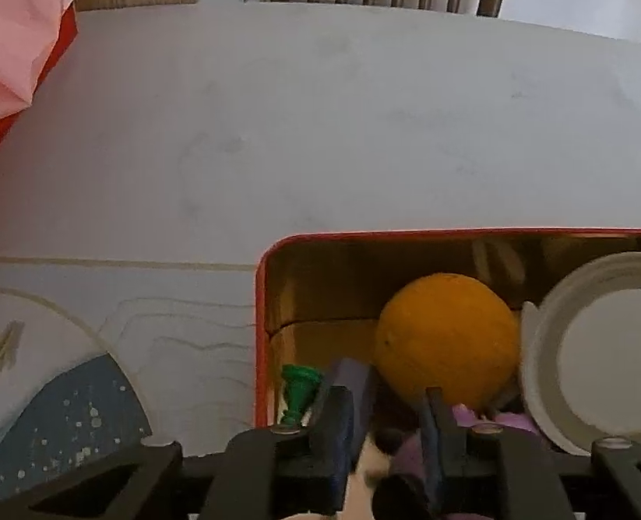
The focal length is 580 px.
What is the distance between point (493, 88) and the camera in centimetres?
40.2

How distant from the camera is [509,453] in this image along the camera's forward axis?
0.092 metres

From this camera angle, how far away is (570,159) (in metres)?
0.348

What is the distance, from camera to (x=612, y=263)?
0.626 feet

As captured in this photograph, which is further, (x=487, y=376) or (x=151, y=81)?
(x=151, y=81)

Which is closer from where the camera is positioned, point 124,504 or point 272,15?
point 124,504

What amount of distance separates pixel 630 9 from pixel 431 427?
1267 millimetres

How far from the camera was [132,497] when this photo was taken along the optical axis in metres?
0.078

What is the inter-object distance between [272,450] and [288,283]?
124mm

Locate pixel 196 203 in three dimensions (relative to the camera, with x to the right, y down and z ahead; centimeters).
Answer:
(-6.8, -3.1, 31.5)

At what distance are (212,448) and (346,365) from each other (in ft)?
0.208

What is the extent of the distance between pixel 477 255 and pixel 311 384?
0.264ft

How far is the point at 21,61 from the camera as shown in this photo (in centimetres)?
18.9

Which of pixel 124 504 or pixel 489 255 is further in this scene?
pixel 489 255

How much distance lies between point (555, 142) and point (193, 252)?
0.242 metres

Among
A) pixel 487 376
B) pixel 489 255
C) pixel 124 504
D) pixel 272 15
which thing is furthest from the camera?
pixel 272 15

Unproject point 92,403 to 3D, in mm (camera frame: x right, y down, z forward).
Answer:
(-99, 61, 231)

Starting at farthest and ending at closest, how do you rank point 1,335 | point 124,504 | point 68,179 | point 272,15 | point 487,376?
1. point 272,15
2. point 68,179
3. point 1,335
4. point 487,376
5. point 124,504

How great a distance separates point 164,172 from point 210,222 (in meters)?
0.053

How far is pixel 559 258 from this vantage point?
8.85 inches

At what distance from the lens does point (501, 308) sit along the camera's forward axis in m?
0.202

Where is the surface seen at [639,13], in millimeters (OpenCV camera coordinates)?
(683, -546, 1051)

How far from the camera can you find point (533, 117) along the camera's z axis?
0.379 m
